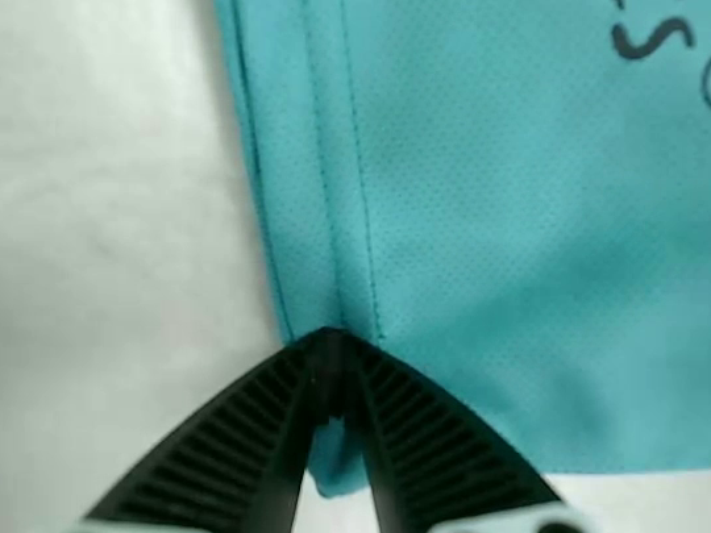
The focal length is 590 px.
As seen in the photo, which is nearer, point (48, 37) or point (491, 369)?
point (48, 37)

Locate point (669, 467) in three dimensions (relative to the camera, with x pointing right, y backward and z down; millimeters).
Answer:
(69, -130, 44)

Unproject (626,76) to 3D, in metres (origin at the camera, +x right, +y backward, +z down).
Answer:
(0.053, -0.116, -0.037)

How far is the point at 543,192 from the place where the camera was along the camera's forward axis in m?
0.120

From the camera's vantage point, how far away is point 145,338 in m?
0.124

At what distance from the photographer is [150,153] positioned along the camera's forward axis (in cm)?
11.2

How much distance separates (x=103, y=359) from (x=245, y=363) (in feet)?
0.098

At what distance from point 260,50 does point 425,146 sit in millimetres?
36

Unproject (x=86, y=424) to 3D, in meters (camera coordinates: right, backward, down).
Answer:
(-0.059, -0.132, 0.034)

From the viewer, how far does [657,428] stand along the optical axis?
0.130 meters

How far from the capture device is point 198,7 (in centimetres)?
10.5

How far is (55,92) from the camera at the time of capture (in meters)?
0.110

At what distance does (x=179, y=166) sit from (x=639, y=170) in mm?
91

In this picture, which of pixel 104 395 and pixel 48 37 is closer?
pixel 48 37

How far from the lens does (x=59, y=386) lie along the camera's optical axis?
0.129m

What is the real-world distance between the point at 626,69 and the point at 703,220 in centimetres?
3.6

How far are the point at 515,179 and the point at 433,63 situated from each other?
28 millimetres

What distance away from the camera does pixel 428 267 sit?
0.406ft

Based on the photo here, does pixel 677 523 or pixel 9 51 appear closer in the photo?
pixel 9 51

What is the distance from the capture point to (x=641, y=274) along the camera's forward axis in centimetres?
12.5
